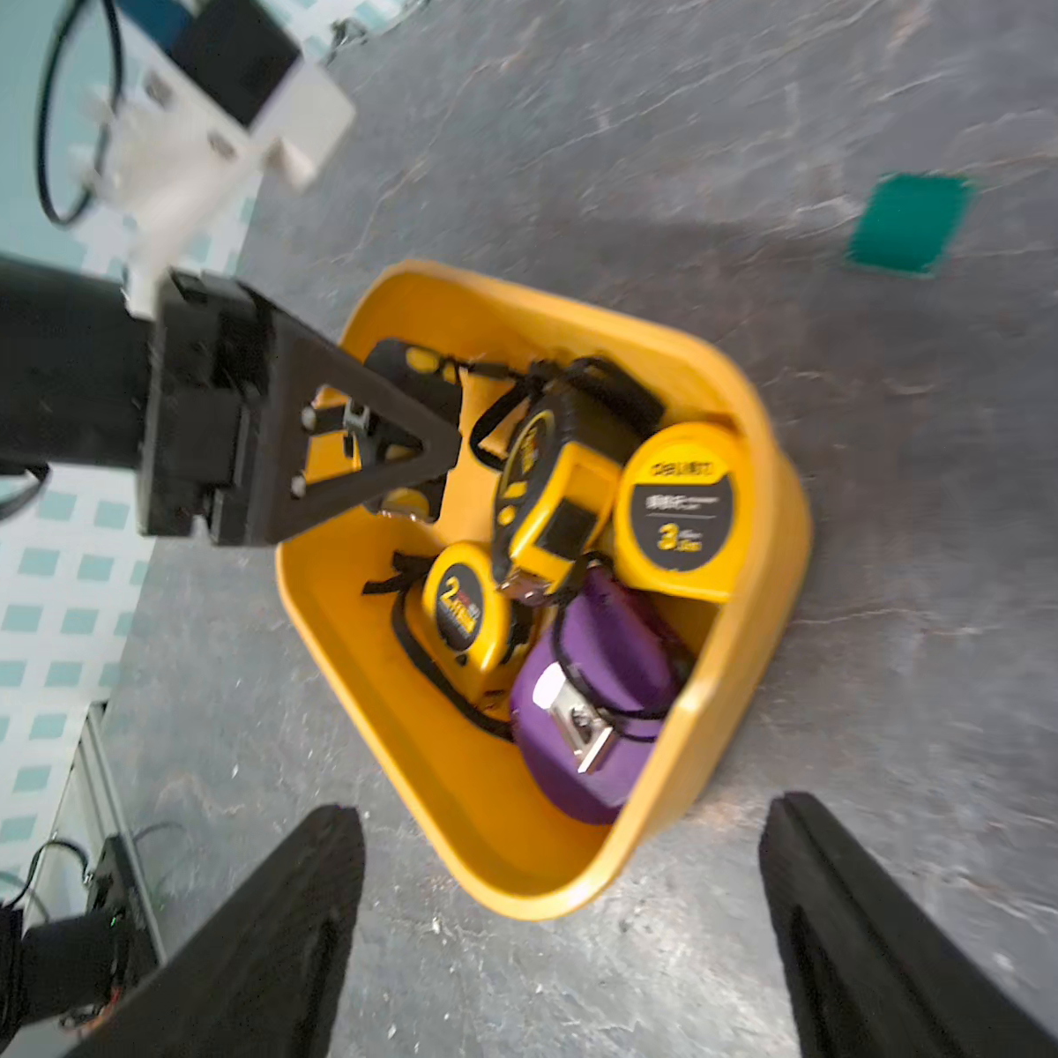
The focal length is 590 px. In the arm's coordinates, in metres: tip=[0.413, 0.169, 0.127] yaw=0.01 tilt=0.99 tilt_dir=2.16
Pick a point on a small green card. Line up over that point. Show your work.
Small green card: at (905, 229)
Going straight down, the gripper lands at: (808, 788)
Offset right in the picture ~ 0.053 m
Offset up in the picture ~ 0.160 m
Picture right, in the arm's axes = (cos(yaw), sin(yaw)) = (cos(0.01), sin(0.01)) = (1.000, 0.010)
Picture up, in the arm's axes = (-sin(yaw), cos(yaw)) = (-0.010, 1.000)
Move = offset right * picture right + offset up * picture up = 0.053 * (1.000, 0.010) + 0.160 * (-0.010, 1.000) = (0.051, 0.161) m
New position = tip + move = (0.413, 0.169) + (0.051, 0.161) = (0.464, 0.330) m
Distance to move = sqrt(0.051**2 + 0.161**2) = 0.169 m
Lined up already (within 0.02 m)? 0.169 >= 0.02, so no
